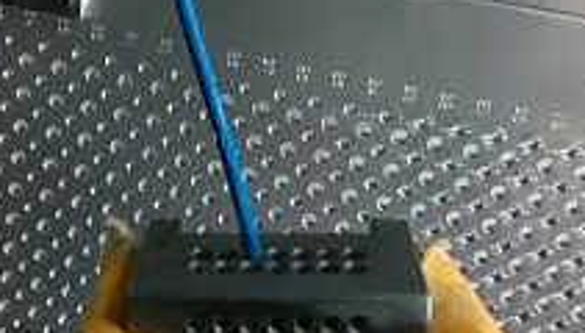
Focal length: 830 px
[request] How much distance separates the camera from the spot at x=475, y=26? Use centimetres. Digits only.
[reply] 44.4
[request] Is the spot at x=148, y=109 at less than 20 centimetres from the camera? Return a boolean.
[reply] False
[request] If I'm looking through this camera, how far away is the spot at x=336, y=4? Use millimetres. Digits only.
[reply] 450
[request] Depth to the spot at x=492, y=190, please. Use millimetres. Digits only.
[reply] 468
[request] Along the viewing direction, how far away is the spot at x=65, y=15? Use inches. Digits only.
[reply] 18.3
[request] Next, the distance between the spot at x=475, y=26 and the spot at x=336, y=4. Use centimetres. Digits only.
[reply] 7.4
